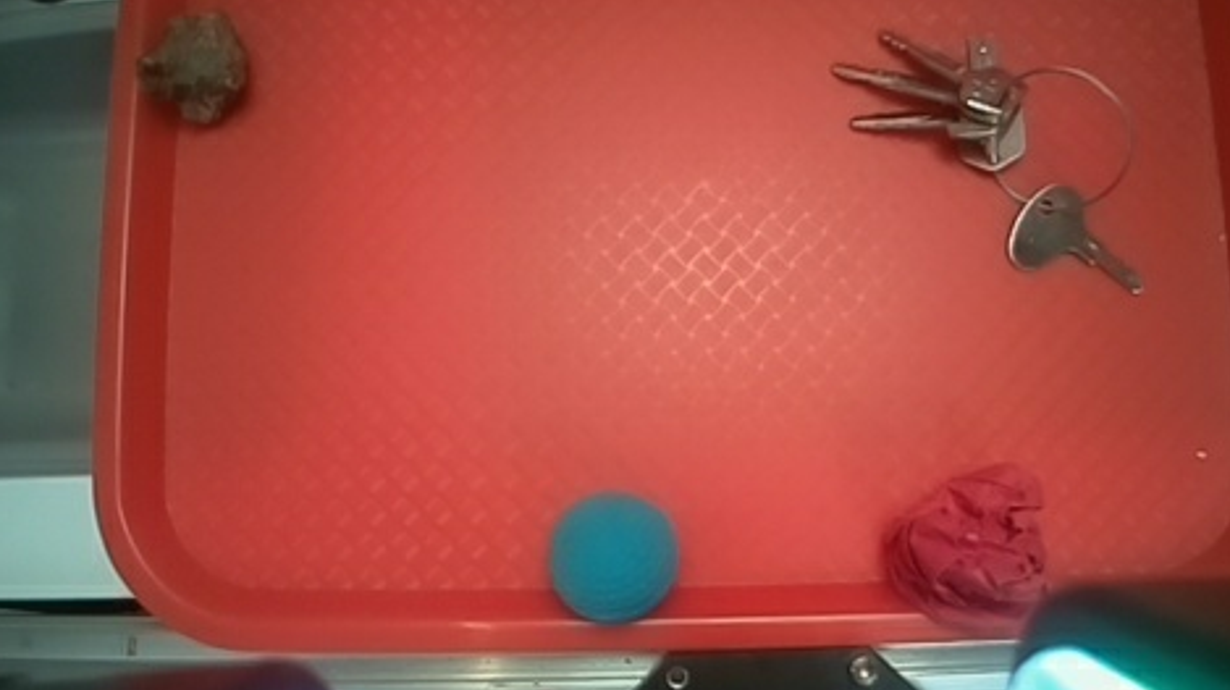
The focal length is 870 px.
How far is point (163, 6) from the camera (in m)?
0.306
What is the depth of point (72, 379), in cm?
31.2
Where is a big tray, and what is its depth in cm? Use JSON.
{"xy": [688, 211], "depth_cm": 30.9}
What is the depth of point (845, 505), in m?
0.301
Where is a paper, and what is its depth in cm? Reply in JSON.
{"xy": [969, 544], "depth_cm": 27.7}
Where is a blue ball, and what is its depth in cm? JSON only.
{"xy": [615, 560], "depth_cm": 27.0}
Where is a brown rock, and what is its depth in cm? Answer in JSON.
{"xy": [195, 69], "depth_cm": 29.7}
